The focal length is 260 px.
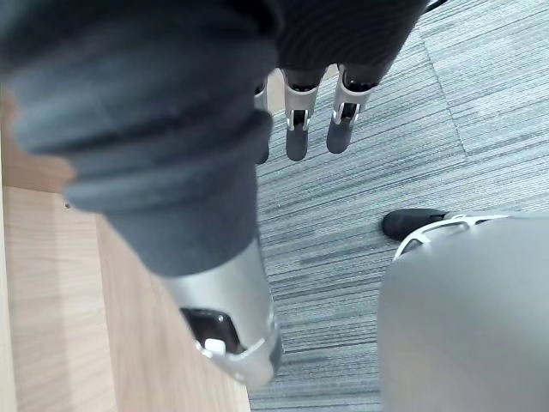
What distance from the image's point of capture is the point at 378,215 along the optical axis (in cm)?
56.6

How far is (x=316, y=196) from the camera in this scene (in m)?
0.62

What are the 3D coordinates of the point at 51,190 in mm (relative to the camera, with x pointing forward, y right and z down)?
(676, -553, -66)

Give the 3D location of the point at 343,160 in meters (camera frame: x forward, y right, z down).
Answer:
(0.603, 0.180, -0.126)

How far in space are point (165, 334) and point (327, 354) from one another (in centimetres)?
39.7

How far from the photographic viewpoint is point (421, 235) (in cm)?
18.1

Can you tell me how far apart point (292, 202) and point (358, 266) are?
214mm

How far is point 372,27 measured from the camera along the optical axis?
67 millimetres

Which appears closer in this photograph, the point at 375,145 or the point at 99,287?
the point at 375,145

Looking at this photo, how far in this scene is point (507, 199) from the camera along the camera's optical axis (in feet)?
1.59

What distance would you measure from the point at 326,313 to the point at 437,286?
50.4cm

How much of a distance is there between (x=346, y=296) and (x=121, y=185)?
0.60 m

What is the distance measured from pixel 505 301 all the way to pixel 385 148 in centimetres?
52.9

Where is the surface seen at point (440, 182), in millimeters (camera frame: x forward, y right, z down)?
(528, 355, -67)

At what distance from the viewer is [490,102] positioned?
506 mm

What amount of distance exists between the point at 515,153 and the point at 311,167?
0.39 meters

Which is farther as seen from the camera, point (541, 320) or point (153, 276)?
point (153, 276)

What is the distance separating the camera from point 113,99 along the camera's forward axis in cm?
4.1

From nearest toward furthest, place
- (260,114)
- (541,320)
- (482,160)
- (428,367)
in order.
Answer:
(260,114), (541,320), (428,367), (482,160)

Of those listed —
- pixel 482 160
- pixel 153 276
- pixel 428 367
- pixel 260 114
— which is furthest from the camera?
pixel 153 276

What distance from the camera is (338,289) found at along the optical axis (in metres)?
0.59

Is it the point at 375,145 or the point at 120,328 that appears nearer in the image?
the point at 375,145

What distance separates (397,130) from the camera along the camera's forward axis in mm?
565
